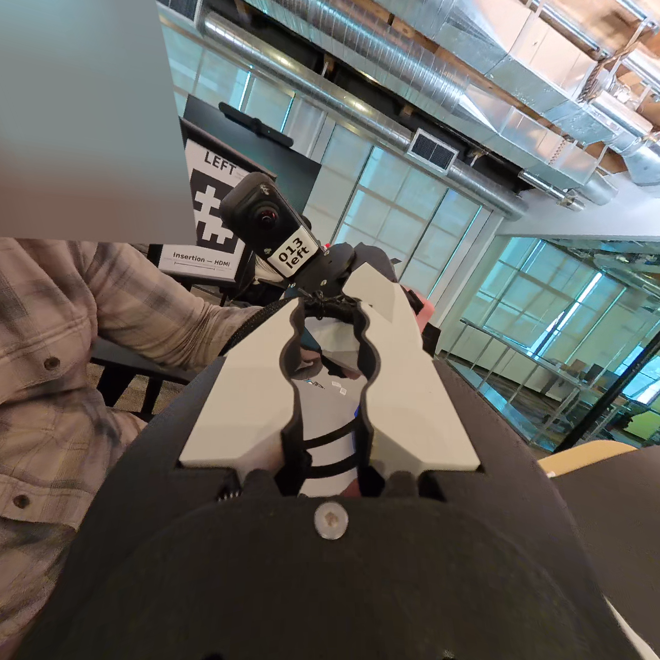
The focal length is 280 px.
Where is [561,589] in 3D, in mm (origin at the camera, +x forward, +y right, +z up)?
(45, 37, -42)

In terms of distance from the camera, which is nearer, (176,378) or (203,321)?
(203,321)

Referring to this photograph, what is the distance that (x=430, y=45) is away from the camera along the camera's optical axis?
8.965 feet

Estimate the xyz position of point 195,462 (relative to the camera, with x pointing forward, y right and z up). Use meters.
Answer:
(0.063, -0.031, -0.030)

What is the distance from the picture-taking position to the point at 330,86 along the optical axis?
3.784 meters

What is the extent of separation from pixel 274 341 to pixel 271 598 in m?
0.071

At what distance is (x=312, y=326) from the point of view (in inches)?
7.47

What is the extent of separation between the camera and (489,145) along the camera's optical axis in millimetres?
3066

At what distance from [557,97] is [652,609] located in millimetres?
3185

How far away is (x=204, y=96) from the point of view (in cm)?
443.1

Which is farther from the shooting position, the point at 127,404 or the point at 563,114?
the point at 563,114

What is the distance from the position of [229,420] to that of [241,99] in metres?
5.926

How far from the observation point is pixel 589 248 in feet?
13.905

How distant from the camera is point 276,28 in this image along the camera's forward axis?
3795mm

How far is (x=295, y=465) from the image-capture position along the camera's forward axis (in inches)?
14.00

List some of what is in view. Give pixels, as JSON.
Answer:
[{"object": "sign board", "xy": [214, 204]}]

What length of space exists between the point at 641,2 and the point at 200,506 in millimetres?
3710

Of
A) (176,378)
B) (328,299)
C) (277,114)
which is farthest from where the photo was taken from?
(277,114)
